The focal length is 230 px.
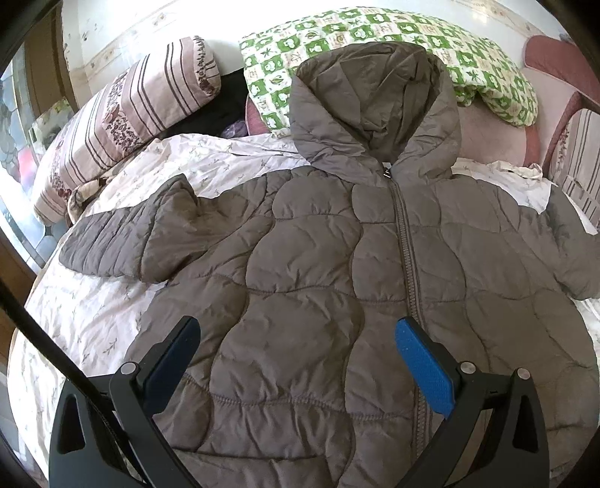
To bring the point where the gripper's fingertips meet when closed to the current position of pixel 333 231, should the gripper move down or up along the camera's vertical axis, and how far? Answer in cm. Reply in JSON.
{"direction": "up", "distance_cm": 5.5}

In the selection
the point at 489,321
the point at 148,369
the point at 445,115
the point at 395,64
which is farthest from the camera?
the point at 445,115

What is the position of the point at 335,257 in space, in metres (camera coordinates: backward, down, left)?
(-0.217, 0.006, -0.034)

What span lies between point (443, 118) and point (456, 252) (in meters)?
0.225

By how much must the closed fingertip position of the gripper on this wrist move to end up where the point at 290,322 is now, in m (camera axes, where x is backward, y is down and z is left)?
(-0.041, 0.020, 0.006)

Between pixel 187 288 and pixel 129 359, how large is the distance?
0.091m

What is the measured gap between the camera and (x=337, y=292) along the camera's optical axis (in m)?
0.191

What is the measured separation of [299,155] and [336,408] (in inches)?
16.71

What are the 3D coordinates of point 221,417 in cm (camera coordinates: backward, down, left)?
(-12.1, 11.4, 5.3)

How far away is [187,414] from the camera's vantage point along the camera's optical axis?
0.119m

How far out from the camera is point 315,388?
133 millimetres

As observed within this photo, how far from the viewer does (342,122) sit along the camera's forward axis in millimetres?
327

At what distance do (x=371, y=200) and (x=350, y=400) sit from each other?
0.226m

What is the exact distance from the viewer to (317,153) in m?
0.339

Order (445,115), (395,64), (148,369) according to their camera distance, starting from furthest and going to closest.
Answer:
(445,115) > (395,64) > (148,369)

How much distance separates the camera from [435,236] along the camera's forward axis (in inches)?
8.94

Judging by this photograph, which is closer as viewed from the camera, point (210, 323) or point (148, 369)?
point (148, 369)

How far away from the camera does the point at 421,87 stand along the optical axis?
257 mm

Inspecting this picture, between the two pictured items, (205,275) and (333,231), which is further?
(333,231)

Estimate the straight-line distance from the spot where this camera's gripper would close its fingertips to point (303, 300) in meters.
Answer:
0.056

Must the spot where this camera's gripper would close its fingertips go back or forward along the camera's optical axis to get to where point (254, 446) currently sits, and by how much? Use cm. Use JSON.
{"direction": "back", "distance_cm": 2.4}

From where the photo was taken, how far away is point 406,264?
20.8 cm

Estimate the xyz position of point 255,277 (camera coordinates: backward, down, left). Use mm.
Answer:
(-206, 24, 40)

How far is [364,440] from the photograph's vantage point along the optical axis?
0.341 feet

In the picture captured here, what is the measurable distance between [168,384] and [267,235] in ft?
0.622

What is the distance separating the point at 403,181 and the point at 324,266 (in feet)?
0.616

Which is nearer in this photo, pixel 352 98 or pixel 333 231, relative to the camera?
pixel 333 231
